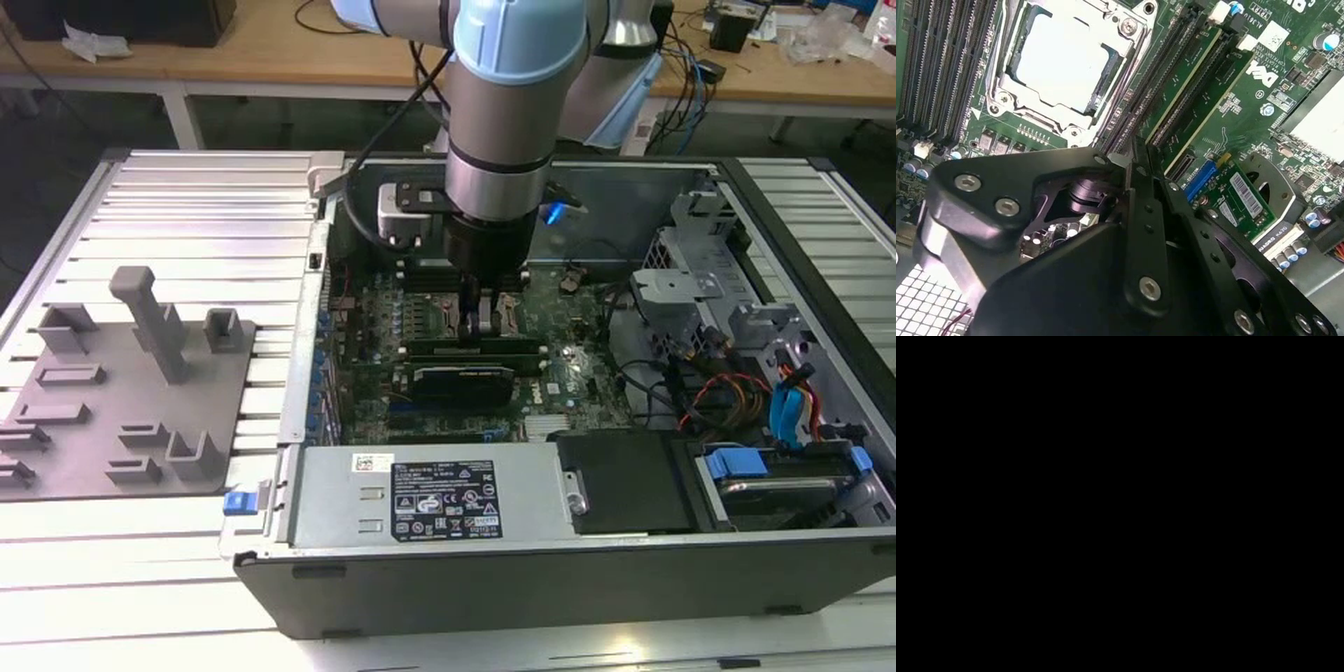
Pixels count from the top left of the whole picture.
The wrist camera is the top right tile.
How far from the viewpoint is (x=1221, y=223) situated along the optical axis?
118 mm

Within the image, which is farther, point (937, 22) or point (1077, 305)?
point (937, 22)

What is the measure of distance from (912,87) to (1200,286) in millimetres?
190

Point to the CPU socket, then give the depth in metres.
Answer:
[1065,59], 0.151 metres

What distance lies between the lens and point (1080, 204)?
0.366ft

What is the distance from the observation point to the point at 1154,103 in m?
0.168

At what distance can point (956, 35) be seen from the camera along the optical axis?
151mm

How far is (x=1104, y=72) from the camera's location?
156 millimetres

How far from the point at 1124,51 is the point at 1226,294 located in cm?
12.6

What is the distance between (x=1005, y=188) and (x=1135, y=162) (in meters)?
0.070

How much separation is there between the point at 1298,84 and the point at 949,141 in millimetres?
221

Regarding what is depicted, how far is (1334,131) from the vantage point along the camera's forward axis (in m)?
0.165

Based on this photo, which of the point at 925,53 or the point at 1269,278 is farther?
the point at 925,53

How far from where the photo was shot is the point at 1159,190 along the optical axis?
5.04 inches

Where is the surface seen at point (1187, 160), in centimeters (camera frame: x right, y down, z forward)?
(4.5, -0.3, 18.4)

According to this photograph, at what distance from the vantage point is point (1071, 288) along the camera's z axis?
64 millimetres

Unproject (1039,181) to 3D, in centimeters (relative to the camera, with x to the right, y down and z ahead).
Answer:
(-2.6, 0.5, 9.0)

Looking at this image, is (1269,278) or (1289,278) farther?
(1289,278)
